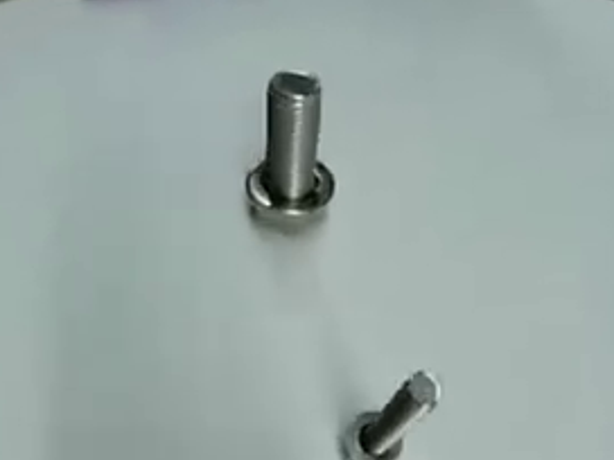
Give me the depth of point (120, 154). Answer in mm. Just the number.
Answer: 227
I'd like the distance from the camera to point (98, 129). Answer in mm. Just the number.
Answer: 239
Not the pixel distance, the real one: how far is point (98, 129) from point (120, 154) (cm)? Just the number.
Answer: 3
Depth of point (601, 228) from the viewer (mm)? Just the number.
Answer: 230
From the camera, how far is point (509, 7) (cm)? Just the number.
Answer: 41
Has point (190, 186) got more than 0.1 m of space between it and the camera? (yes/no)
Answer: Yes.
